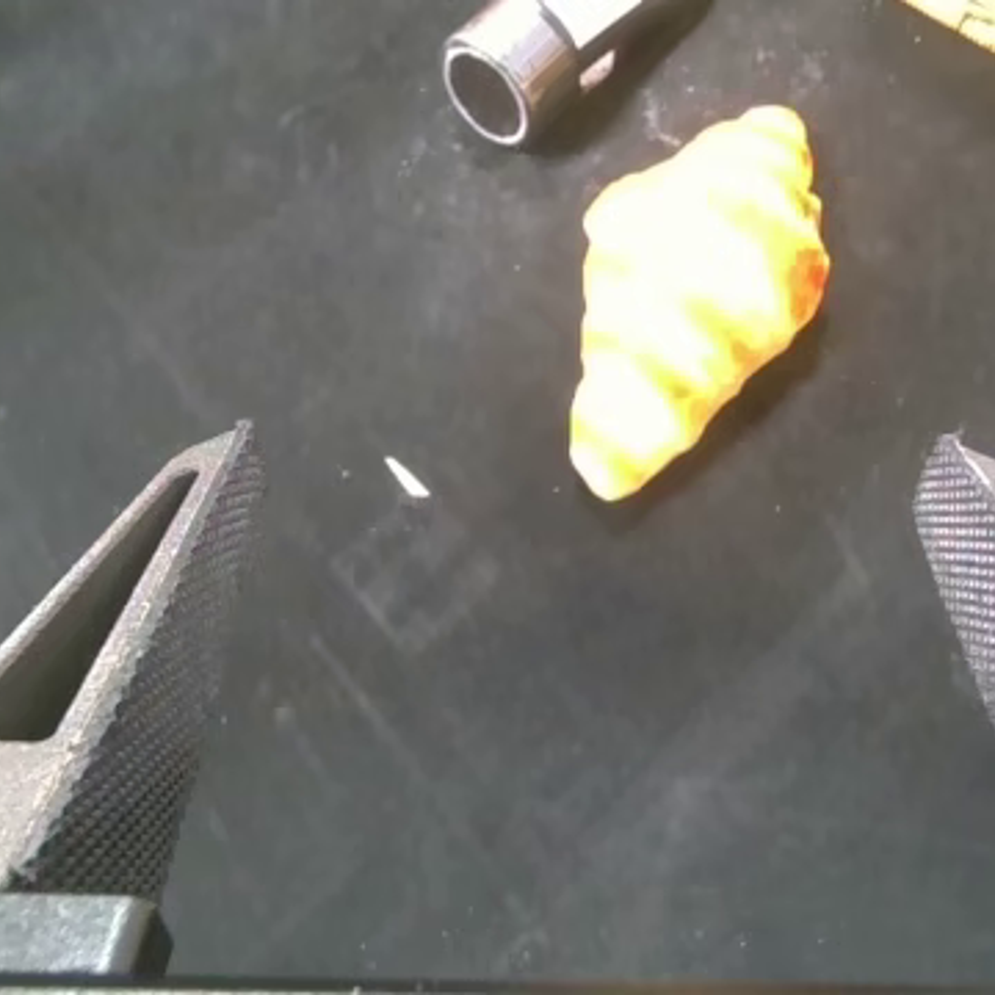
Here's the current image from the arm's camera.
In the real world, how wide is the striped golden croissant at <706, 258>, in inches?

About 3.2 in across.

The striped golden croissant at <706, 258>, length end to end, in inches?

Maybe 4.7 in.

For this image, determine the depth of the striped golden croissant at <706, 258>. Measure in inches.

Its depth is about 11.3 in.

